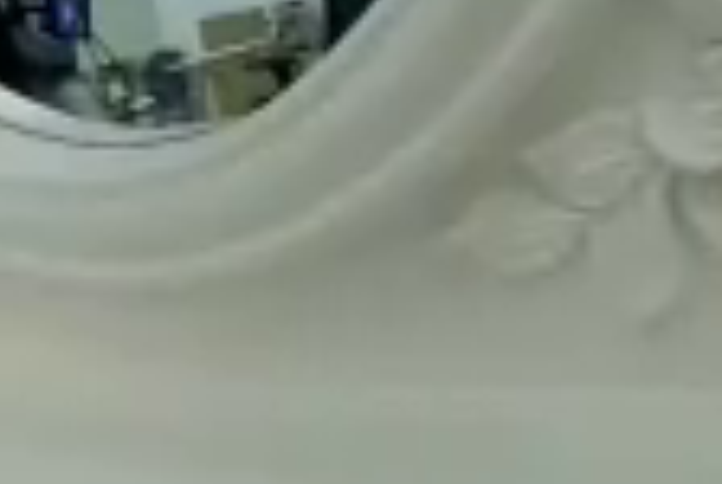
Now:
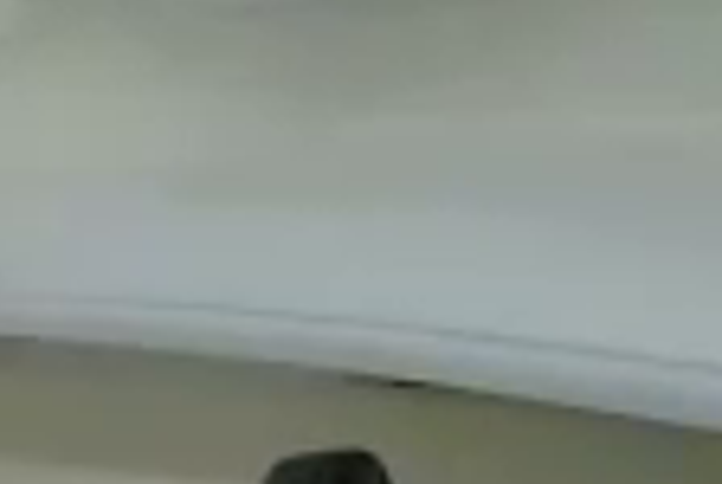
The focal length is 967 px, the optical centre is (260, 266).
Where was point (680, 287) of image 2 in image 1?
out of view
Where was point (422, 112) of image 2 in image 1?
[259, 384]
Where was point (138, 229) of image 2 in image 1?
[20, 481]
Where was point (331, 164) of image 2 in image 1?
[180, 429]
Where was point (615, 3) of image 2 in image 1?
[396, 303]
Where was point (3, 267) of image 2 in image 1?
out of view
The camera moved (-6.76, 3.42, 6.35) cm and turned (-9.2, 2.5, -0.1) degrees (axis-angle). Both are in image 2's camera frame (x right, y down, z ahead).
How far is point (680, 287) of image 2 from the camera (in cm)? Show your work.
Match in image 1: out of view, so can't triangulate
Depth ≈ 19.0 cm
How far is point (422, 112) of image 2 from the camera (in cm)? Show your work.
Match in image 1: (259, 384)
Lens distortion: small
Corrected for the turn = (259, 384) rotated by (9.2, -2.5, 0.1) degrees = (217, 228)
Parallax in x = 217 - 422 = -205 px
Pixels from centre = 217 - 260 = -43 px
Depth = (focal length * move right - pixels from centre * move ahead) / parallax = (967 * (-6.76) - (-43) * 6.35) / (-205) = (-6536.92 - (-273.05)) / (-205) = -6263.87 / (-205) = 30.6 cm
